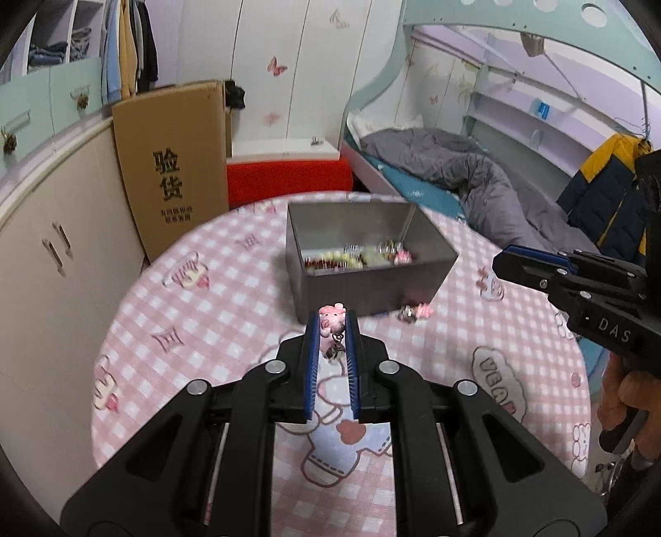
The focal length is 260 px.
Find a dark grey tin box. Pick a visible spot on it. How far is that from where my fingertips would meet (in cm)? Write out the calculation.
Where the fingertips would meet: at (331, 321), depth ≈ 13.1 cm
Dark grey tin box: at (315, 226), depth ≈ 26.2 cm
Forward = object depth - fingertip depth = 26.2 - 13.1 = 13.1 cm
Right of the fingertips ≈ -1.7 cm
Down from the fingertips ≈ -6.4 cm
Distance = sqrt(forward^2 + right^2 + down^2) = sqrt(13.1^2 + (-1.7)^2 + (-6.4)^2) = 14.7 cm
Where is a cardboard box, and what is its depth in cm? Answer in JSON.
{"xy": [170, 131], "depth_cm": 70.9}
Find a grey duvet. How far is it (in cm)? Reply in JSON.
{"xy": [506, 209], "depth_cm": 77.4}
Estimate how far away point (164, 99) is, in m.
0.614
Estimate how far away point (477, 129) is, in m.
1.819
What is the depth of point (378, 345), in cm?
8.7
